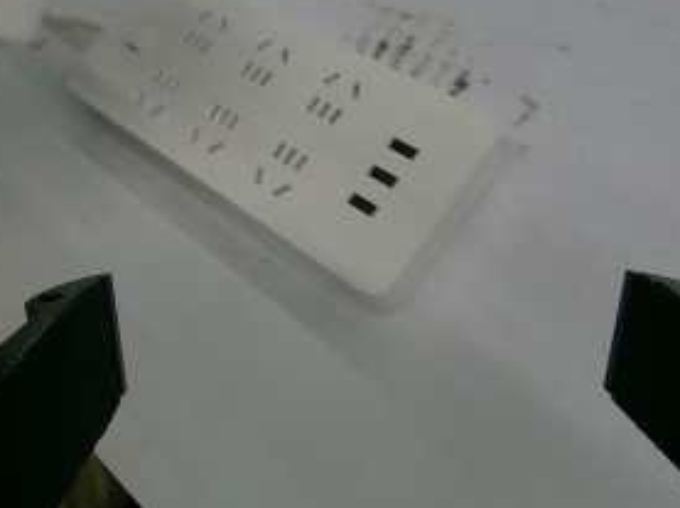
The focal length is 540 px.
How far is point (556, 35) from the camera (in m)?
0.238
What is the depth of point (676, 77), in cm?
21.6
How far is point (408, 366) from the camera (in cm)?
21.6
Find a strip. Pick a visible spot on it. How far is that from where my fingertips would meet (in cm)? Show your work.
Where the fingertips would meet: at (348, 293), depth ~ 11.2 cm
Strip: at (303, 128), depth ~ 23.1 cm
Forward = object depth - fingertip depth = 23.1 - 11.2 = 11.9 cm
Right of the fingertips ~ -1.0 cm
Down from the fingertips ~ -6.4 cm
Total distance = sqrt(forward**2 + right**2 + down**2) = sqrt(11.9**2 + (-1.0)**2 + (-6.4)**2) = 13.5 cm
